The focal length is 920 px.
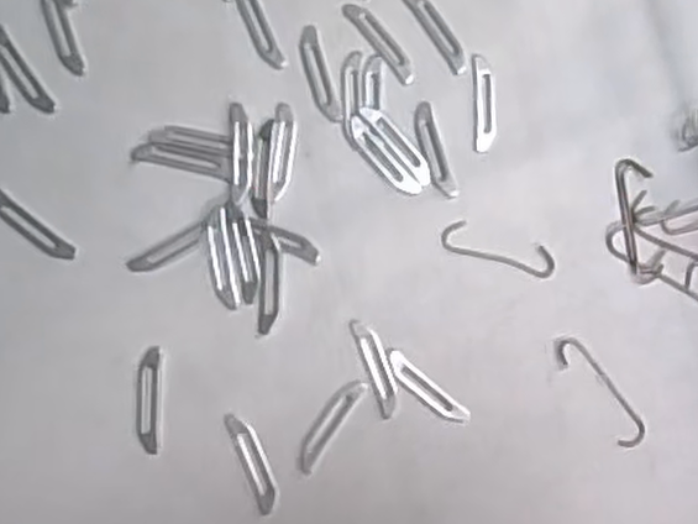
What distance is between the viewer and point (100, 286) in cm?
31.9

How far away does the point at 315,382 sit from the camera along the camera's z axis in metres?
0.312

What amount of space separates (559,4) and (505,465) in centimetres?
16.4

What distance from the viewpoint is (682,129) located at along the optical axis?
313mm

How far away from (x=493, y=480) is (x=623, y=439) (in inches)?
1.84

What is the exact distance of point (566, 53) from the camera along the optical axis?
324 millimetres

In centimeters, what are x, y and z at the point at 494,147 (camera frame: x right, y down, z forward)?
(5.1, -4.0, 31.9)

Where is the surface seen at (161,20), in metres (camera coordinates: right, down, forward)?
(-0.061, -0.081, 0.334)

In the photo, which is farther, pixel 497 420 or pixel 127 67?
pixel 127 67

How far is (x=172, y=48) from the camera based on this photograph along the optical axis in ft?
1.090

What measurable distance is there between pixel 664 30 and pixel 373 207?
0.405ft

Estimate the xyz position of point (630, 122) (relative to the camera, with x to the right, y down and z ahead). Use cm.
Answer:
(10.0, -5.0, 31.7)

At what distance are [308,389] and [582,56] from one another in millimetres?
152

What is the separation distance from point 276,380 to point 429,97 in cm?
11.0

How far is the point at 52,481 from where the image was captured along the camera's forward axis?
31.1 cm

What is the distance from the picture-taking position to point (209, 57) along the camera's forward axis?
1.084 ft

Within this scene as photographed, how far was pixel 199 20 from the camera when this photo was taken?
0.333m

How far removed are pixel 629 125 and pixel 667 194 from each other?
2.8cm

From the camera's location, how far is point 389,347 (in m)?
0.311
